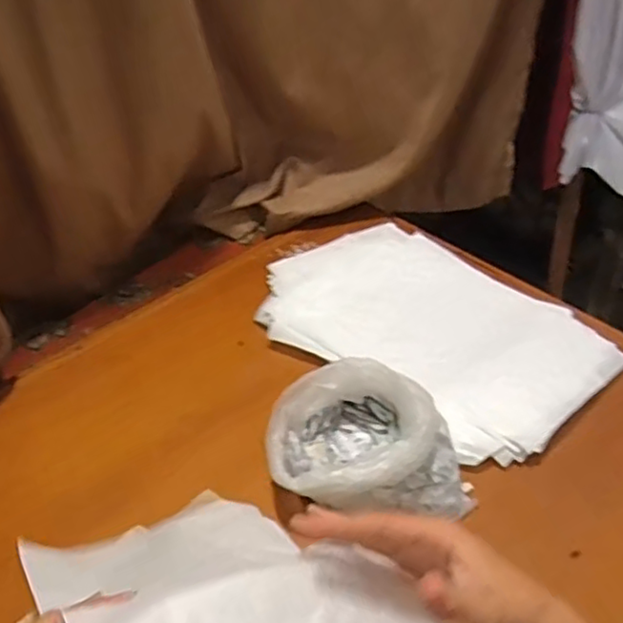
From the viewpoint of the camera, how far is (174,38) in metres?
0.801

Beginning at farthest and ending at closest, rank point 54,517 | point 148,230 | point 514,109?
point 514,109
point 148,230
point 54,517

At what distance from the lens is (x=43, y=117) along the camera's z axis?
0.770 meters

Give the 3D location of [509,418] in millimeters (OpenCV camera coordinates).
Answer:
(217, 117, 723)

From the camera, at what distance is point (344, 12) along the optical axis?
2.867ft

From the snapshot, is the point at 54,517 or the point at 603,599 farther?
the point at 54,517

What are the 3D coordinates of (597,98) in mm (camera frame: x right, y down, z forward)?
(479, -356, 1107)

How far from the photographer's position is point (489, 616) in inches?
13.13

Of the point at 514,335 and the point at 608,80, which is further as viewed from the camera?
the point at 608,80

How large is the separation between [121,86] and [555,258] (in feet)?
3.160

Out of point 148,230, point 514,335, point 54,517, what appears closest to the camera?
point 54,517

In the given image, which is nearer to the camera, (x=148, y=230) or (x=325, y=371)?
(x=325, y=371)

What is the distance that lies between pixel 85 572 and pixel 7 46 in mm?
551

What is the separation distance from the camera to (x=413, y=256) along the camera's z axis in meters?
0.961

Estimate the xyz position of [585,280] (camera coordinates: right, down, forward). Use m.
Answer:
(0.745, -0.086, 1.798)

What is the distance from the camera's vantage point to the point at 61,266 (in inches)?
37.51

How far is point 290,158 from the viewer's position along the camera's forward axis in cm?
106.5

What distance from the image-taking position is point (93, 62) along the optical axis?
77.0 cm

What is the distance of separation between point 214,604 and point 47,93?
62.9 centimetres

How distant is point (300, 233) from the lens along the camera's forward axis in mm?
1055

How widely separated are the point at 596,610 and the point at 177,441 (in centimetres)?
47.2

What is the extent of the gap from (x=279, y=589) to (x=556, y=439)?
17.79 inches

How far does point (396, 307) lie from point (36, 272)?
51.2 centimetres
